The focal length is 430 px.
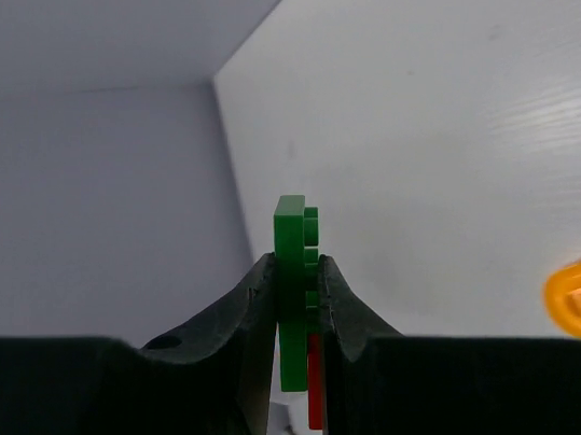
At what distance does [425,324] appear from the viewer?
0.405 metres

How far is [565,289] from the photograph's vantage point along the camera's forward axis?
26.0cm

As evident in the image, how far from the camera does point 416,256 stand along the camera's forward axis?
39.3cm

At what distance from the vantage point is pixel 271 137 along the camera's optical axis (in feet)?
2.030

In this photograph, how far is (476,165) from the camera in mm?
306

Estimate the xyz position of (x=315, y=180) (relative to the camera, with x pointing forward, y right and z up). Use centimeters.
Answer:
(53.1, 3.1, 4.7)

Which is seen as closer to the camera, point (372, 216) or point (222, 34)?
point (372, 216)

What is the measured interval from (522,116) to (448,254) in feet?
0.435

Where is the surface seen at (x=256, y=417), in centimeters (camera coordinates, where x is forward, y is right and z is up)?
(8.9, -0.7, -4.2)

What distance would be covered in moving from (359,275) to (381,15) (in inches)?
10.91

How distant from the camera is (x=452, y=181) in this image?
33.1cm

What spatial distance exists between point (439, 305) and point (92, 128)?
25.21 inches

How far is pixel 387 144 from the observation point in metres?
0.392

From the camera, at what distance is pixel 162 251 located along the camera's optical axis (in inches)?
30.78

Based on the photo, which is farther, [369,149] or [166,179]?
[166,179]

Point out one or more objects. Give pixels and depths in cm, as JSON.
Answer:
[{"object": "green lego", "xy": [292, 240], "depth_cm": 13.4}]

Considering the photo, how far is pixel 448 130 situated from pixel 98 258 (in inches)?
24.85

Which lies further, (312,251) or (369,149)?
(369,149)
